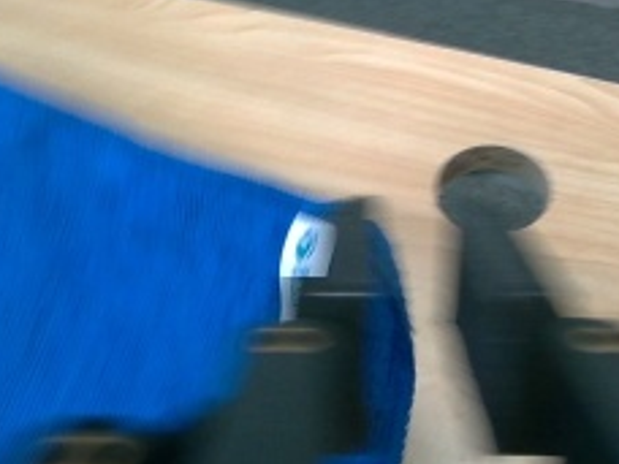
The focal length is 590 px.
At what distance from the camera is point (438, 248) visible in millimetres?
242

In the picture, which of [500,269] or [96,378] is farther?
[96,378]

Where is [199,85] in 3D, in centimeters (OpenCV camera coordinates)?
(-6.0, -8.1, 32.8)

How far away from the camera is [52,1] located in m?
0.404

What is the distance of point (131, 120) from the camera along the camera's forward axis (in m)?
0.320

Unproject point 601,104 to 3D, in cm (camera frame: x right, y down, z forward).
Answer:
(14.1, -6.2, 27.2)

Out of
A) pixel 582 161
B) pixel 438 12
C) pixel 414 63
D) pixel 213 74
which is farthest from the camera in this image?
pixel 438 12

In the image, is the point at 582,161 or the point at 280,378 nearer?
the point at 280,378

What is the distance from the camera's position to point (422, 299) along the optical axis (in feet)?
0.754

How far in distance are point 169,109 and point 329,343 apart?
0.894 ft

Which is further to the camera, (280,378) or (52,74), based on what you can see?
(52,74)

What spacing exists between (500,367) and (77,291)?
0.547 feet

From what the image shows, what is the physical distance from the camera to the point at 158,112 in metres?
0.320

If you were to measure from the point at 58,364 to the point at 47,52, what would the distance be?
242 millimetres

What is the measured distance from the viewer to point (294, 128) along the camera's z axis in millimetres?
296

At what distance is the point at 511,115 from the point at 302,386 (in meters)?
0.247

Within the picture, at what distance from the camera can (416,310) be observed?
22.8cm

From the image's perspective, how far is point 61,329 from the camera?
20.3cm

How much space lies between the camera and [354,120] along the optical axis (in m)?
0.293

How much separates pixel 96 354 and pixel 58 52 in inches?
9.52

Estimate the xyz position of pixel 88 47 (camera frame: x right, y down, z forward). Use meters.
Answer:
(-0.134, -0.113, 0.367)

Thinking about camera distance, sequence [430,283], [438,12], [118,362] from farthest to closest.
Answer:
[438,12]
[430,283]
[118,362]

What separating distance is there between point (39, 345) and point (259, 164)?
12.6 centimetres
